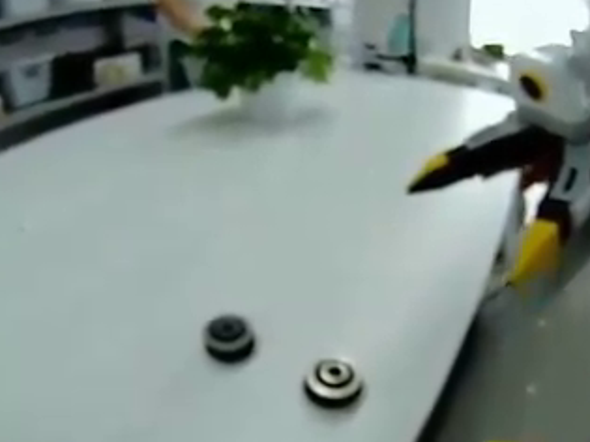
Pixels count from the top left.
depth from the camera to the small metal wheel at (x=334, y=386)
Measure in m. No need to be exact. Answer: About 0.28 m.
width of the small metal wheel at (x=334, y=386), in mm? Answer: I'd estimate 43 mm.
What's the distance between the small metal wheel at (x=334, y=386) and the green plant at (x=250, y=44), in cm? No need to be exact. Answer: Around 77 cm, point to point.
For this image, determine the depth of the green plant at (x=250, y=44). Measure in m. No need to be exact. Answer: Looks like 0.77 m.
